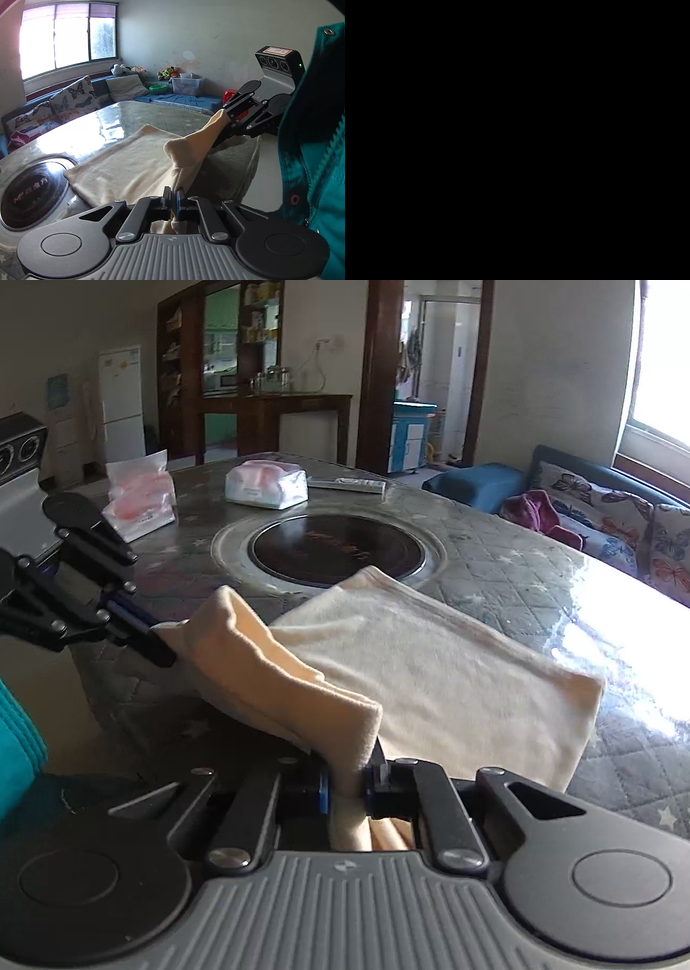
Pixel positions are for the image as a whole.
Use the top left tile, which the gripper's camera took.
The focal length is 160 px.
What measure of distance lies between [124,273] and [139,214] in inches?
1.59

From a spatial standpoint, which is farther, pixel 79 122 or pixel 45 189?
pixel 79 122

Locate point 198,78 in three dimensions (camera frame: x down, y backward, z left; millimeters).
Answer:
(-948, -1925, -333)

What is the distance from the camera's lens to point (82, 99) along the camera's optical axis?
1.668 metres

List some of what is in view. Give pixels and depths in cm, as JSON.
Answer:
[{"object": "quilted bench", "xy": [168, 116], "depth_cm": 57.5}, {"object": "cream cloth", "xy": [120, 170], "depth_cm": 30.8}]

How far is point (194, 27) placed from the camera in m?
1.747

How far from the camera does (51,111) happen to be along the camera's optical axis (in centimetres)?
138.0

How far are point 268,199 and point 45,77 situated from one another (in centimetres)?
319.5

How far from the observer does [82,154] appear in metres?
0.360

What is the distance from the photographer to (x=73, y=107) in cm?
157.7

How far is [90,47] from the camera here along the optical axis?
2.191m

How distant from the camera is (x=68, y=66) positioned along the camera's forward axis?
2022 millimetres

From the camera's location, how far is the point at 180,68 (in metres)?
2.204

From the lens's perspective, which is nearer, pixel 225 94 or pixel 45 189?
pixel 45 189

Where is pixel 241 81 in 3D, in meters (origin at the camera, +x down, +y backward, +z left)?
(-0.921, -1.808, -0.896)

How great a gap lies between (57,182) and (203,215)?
0.337 meters

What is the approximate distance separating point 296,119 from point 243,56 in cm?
202.0

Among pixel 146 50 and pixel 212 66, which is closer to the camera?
pixel 212 66
